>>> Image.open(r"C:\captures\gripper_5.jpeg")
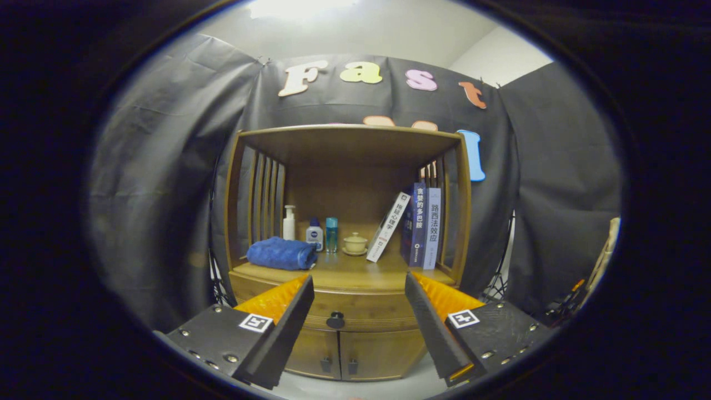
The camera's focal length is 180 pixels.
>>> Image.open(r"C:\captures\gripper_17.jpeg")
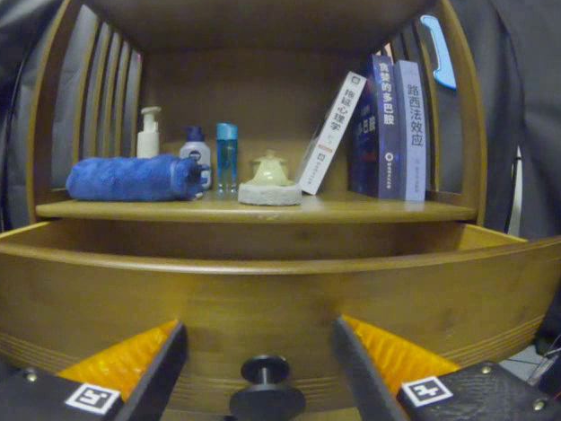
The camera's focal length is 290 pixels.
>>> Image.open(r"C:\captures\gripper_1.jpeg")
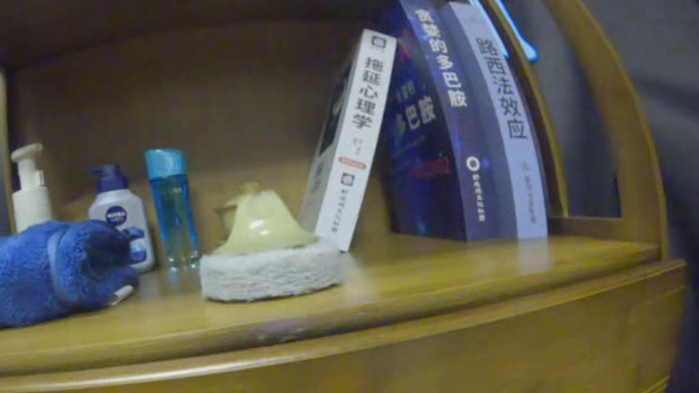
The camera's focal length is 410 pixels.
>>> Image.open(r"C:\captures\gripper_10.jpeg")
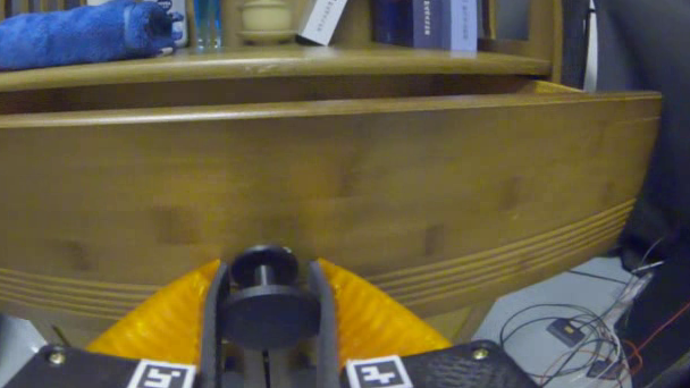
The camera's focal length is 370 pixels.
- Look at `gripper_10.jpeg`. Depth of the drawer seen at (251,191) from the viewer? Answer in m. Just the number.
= 0.139
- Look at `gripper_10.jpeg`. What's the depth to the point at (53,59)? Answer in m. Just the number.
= 0.226
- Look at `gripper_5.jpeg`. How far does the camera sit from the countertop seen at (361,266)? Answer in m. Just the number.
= 0.497
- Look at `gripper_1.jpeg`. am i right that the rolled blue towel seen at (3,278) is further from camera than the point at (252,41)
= No.
